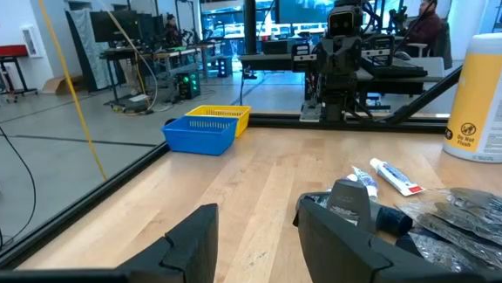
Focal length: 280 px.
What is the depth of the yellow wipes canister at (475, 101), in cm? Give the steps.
Actual size ≈ 21.3 cm
Opposite edges: (475, 36), (475, 160)
Apparent size = 160 - 36 = 124 px
Depth = focal length * actual size / apparent size = 280 * 21.3 / 124 = 48.1 cm
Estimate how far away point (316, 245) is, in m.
0.087
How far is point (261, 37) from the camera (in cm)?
128.3
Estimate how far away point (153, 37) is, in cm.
489.3
